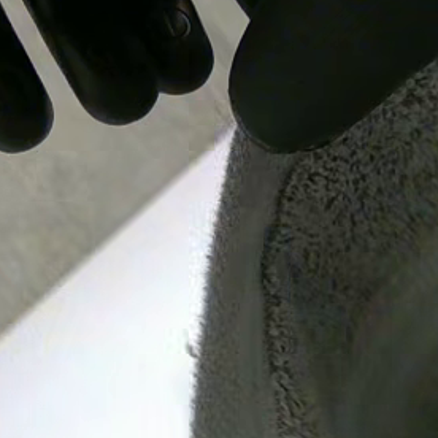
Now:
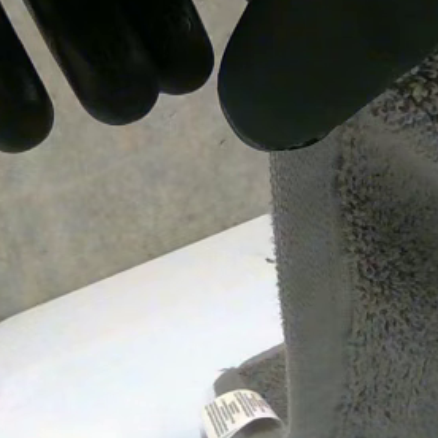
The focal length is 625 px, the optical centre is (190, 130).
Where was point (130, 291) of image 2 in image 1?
[18, 352]
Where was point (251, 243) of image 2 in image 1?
[116, 266]
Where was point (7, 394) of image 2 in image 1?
out of view
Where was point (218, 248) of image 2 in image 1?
[87, 279]
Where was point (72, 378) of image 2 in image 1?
out of view
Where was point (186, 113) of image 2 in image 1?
[13, 163]
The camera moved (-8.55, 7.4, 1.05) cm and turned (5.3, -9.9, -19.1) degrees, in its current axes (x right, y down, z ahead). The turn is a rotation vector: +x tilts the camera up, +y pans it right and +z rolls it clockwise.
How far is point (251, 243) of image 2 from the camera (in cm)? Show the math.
Same point in image 1: (116, 266)
Lens distortion: small
Without the rotation = (116, 266) rotated by (-5.3, 9.9, 19.1) degrees = (171, 311)
Parallax in x = 171 - 251 = -80 px
Pixels from centre = 171 - 190 = -19 px
Depth = (focal length * move right - pixels from centre * move ahead) / parallax = (625 * (-8.55) - (-19) * 1.05) / (-80) = (-5343.75 - (-19.95)) / (-80) = -5323.8 / (-80) = 66.5 cm
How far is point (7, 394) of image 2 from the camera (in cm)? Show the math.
Same point in image 1: out of view, so can't triangulate
Depth ~ 53.7 cm
